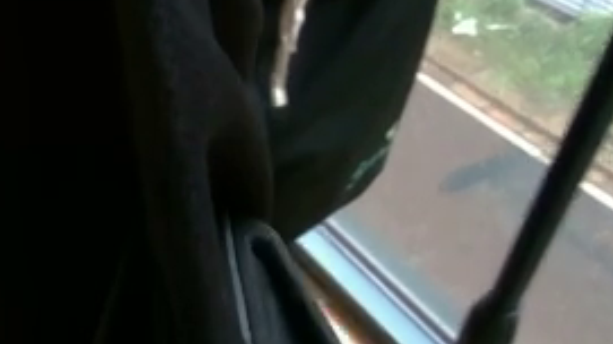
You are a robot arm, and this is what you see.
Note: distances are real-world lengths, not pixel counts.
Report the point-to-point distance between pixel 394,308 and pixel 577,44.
about 61.1 cm
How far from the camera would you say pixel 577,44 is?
about 108.0 cm
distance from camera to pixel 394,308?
about 147.6 cm
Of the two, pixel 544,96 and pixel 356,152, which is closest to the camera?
pixel 356,152
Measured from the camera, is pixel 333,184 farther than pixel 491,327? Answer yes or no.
yes
